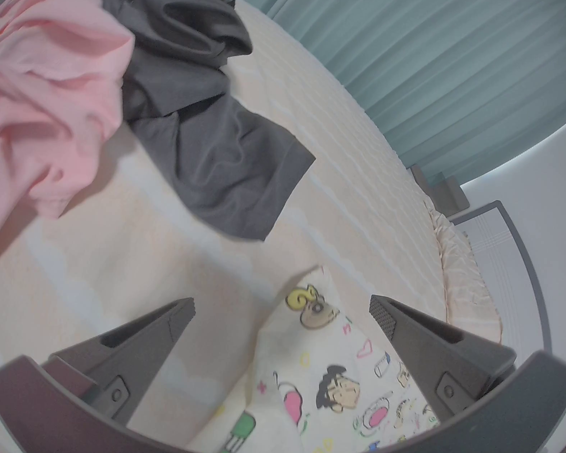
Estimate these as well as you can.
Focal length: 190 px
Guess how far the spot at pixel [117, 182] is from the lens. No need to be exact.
Approximately 0.09 m.

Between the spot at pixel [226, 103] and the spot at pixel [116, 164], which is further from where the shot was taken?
It would be the spot at pixel [226, 103].

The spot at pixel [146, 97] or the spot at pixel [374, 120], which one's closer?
The spot at pixel [146, 97] is nearer the lens.

